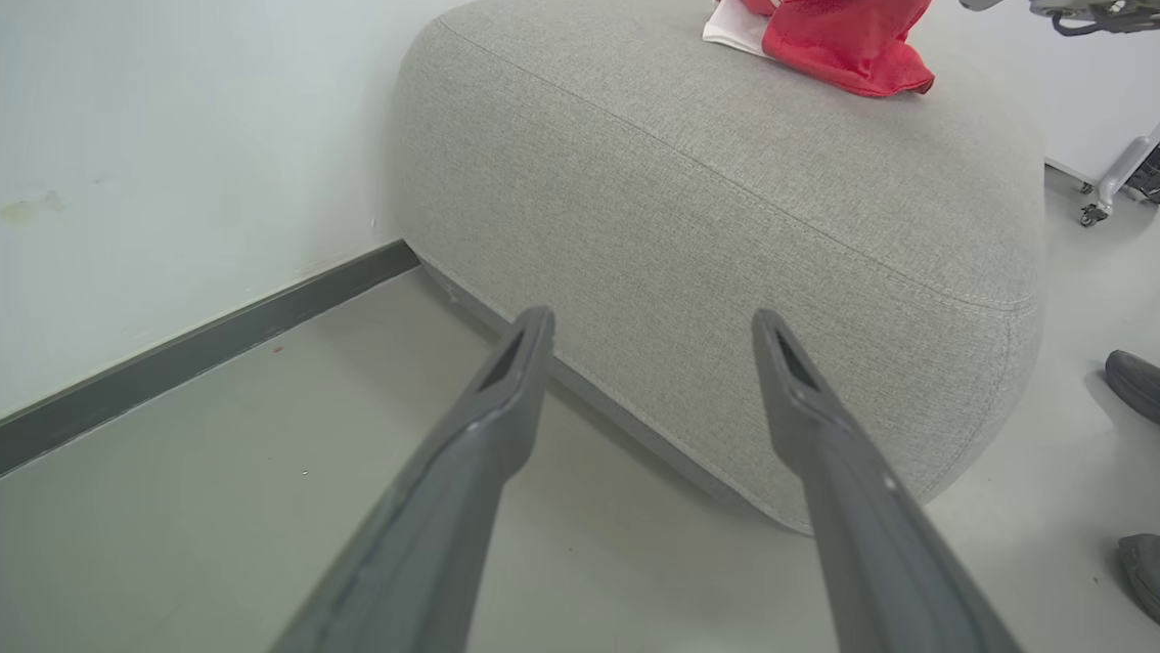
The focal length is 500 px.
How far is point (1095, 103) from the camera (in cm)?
133.1
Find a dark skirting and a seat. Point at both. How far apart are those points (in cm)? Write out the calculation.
Dark skirting: pixel (195, 355), depth: about 45.9 cm
Seat: pixel (726, 161), depth: about 33.4 cm
Gap in the image plane: about 50.9 cm
Depth gap = 45.9 - 33.4 = 12.5 cm
Distance = sqrt(gap in the image plane^2 + depth gap^2) = sqrt(50.9^2 + 12.5^2) = 52.4 cm
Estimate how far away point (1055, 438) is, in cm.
70.0
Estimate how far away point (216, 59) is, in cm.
35.7
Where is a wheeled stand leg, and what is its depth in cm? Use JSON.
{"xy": [1119, 173], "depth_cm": 135.0}
